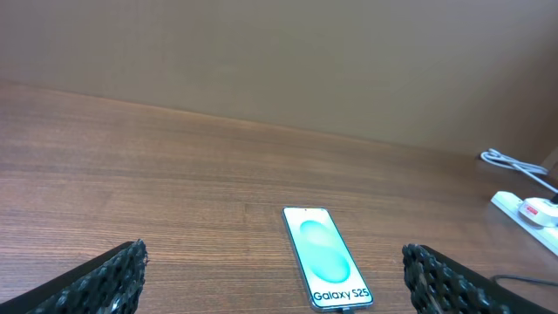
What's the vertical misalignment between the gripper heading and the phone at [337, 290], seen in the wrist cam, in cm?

18.1 cm down.

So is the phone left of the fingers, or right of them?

Right.

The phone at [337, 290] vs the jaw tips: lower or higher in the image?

Lower.

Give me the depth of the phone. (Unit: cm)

29.3 cm.

